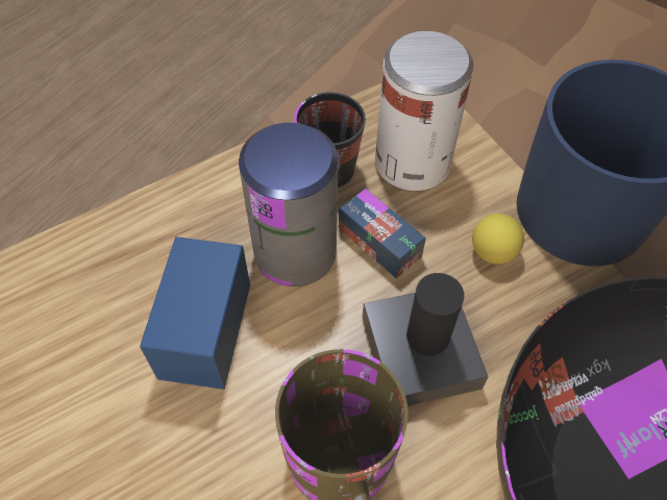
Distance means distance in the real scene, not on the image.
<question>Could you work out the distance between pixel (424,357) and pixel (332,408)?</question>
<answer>2.9 in.</answer>
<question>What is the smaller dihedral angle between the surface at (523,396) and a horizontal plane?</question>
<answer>49 degrees.</answer>
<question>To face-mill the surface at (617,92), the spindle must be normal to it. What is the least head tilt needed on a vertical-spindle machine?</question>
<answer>89 degrees.</answer>
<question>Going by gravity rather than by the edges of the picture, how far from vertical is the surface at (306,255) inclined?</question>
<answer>0 degrees.</answer>
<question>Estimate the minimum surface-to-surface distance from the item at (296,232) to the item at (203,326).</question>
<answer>0.5 in.</answer>
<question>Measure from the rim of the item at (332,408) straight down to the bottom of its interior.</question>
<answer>3.4 in.</answer>
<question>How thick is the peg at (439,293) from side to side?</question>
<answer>1.2 in.</answer>
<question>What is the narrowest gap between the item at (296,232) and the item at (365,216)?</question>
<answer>0.4 in.</answer>
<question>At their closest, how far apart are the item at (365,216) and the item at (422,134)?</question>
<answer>1.3 in.</answer>
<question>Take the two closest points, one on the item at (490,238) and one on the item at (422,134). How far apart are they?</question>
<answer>2.2 in.</answer>
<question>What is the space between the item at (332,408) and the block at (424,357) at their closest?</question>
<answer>0.4 in.</answer>
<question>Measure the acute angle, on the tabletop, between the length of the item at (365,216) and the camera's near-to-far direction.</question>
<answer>44 degrees.</answer>
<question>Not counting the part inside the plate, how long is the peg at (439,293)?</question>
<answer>2.5 in.</answer>
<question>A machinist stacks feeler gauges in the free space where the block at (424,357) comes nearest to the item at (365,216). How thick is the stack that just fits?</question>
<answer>1.0 in.</answer>
